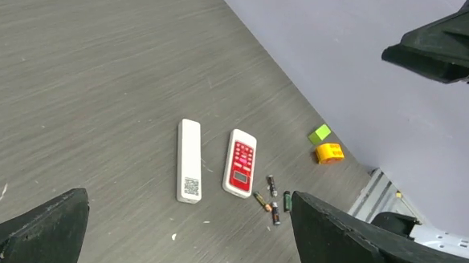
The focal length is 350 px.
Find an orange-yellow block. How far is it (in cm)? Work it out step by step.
Pixel: (330, 153)
Edge pixels: (316, 153), (343, 153)
Size in the image = 343 − 316 = 27 px
Physical size ≈ 5.6 cm
Distance from the camera = focal length × physical size / size in the image = 350 × 5.6 / 27 = 72.6 cm
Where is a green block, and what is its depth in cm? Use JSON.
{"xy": [323, 131], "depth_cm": 78.3}
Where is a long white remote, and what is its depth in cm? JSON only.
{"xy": [238, 180], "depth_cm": 61.2}
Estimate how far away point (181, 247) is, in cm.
52.3
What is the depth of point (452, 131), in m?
0.708
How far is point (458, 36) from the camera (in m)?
0.334
